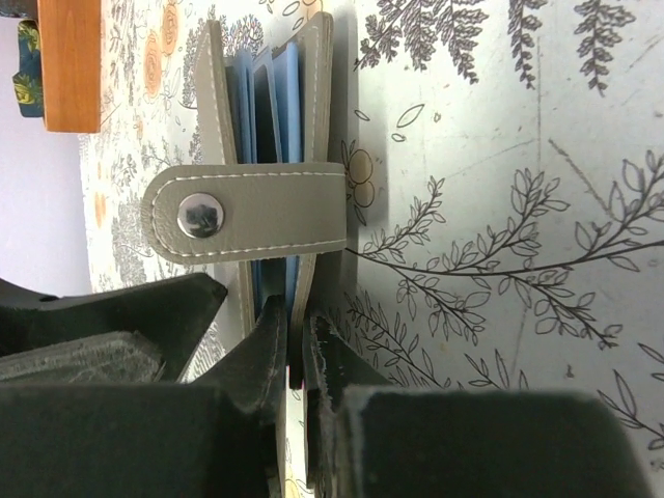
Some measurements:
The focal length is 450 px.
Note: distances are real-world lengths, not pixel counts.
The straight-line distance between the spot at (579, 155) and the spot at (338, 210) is 0.052 metres.
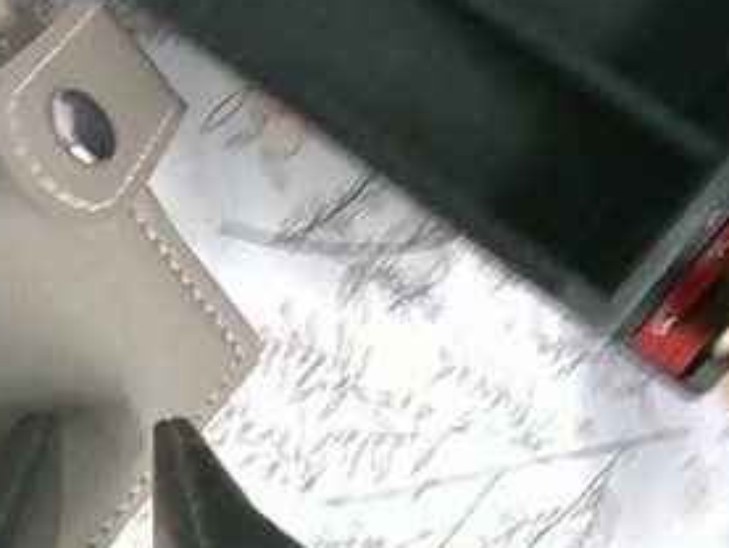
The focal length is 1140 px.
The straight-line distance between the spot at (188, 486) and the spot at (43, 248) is 0.041 metres.
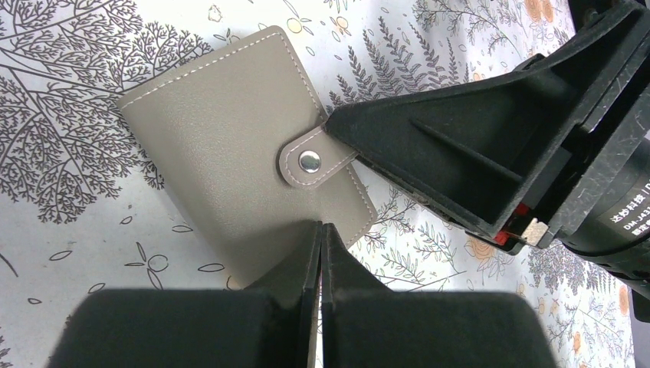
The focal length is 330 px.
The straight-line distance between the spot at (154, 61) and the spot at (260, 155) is 0.054 metres.
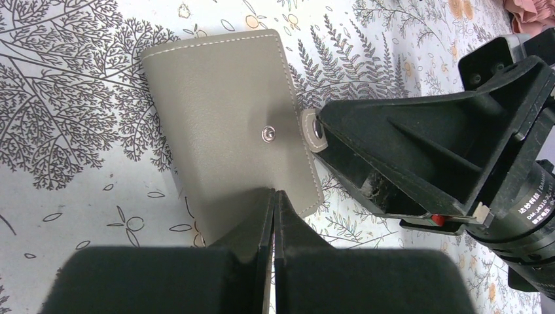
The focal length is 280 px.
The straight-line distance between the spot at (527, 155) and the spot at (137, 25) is 0.201 metres.
